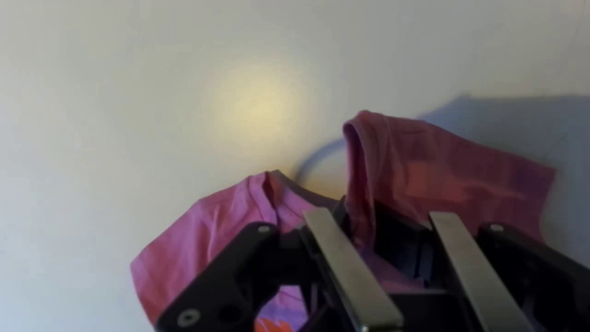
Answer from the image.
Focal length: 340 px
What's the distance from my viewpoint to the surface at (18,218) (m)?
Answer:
about 0.297 m
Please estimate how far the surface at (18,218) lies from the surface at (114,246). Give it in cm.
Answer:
about 9.7 cm
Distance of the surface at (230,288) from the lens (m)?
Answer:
about 0.089 m
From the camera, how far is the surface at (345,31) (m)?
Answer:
about 0.214 m
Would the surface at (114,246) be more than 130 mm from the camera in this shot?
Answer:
yes
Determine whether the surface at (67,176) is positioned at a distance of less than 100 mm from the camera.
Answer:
no
